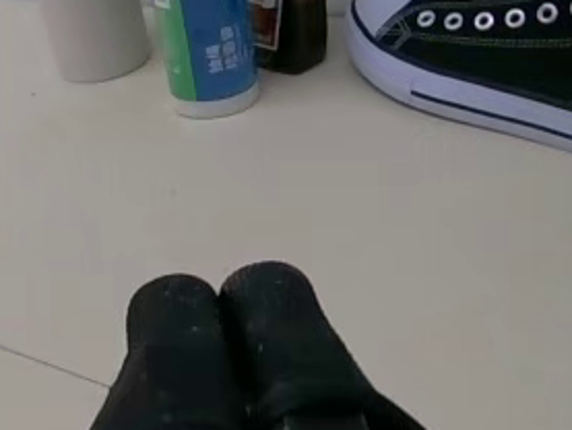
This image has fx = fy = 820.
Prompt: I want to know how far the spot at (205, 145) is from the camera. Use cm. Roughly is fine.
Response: 52

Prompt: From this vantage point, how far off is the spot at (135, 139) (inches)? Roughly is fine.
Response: 21

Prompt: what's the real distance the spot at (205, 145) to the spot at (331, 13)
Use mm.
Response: 181

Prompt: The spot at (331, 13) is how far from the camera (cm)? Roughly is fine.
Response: 64

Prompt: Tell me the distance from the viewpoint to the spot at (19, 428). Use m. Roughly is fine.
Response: 0.34

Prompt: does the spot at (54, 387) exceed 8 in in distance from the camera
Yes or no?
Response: Yes.

